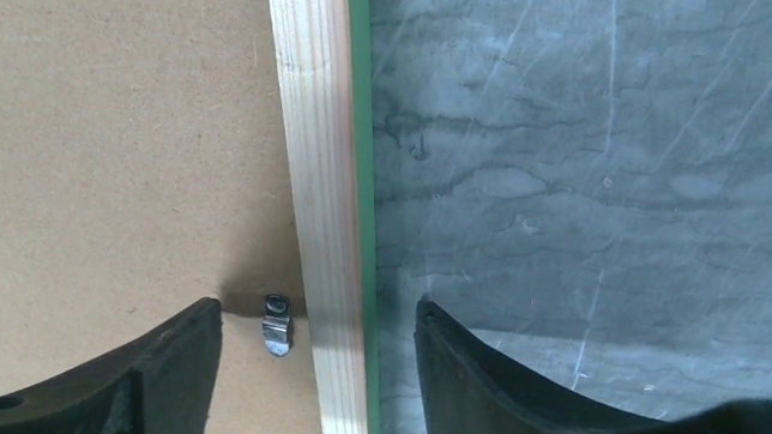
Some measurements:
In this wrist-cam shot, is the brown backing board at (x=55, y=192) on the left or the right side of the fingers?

Left.

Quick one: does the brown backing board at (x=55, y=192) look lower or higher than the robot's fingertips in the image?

Higher.

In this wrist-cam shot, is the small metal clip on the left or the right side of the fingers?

Left.

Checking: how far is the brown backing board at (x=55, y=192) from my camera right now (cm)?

15.3 cm.

